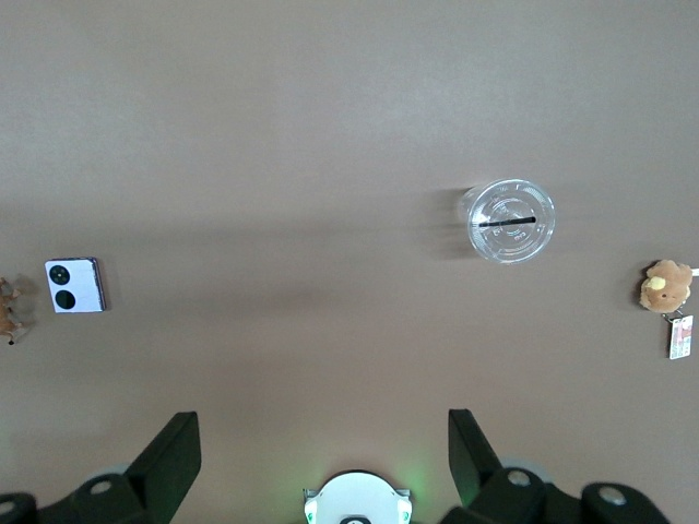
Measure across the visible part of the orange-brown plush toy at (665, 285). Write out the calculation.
Real size ≈ 7.6 cm
Opposite edges: (662, 312), (669, 260)
Size in pixels = √((669 - 662)² + (312 - 260)²) = 52 px
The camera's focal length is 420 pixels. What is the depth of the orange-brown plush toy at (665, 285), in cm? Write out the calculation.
Distance from the camera = focal length × real size / size in pixels = 420 × 7.6 / 52 = 61.4 cm
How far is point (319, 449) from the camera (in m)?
0.72
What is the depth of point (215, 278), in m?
0.65
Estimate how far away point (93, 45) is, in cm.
57.4
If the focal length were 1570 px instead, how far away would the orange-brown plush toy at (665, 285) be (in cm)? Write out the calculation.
Distance from the camera = focal length × real size / size in pixels = 1570 × 7.6 / 52 = 229.5 cm
